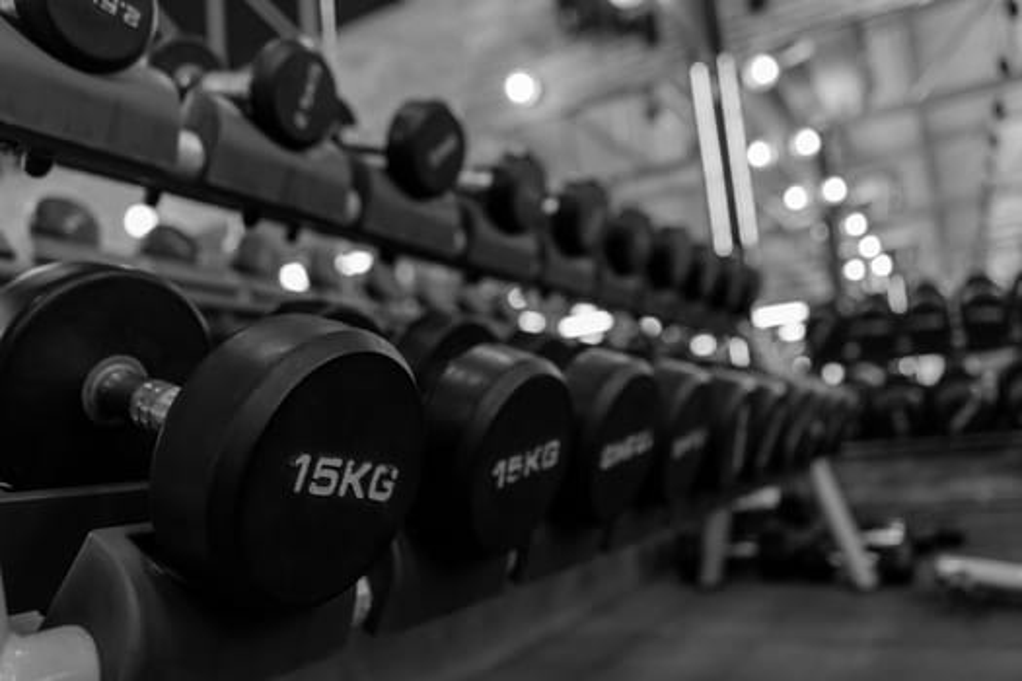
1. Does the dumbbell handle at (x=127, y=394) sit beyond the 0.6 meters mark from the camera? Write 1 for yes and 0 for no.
1
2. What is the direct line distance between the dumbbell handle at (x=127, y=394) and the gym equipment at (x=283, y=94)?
Around 0.460 meters.
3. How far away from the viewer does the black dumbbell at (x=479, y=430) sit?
Around 0.815 meters.
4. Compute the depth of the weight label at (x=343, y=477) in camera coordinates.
Around 0.680 meters.
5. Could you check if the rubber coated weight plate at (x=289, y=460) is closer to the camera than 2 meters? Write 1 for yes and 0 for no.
1
